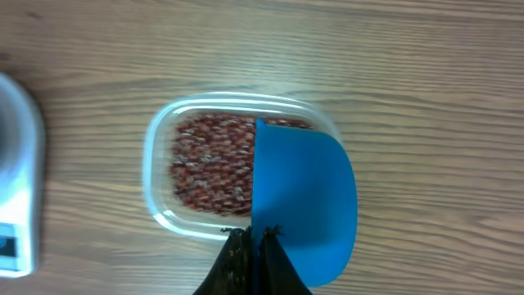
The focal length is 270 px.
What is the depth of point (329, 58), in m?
0.28
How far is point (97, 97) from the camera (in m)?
0.29
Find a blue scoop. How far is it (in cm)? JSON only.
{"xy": [304, 188], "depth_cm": 10.1}
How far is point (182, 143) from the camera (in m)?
0.24
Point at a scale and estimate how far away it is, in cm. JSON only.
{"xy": [22, 139], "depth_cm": 26.5}
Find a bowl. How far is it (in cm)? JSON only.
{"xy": [190, 222], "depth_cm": 22.6}
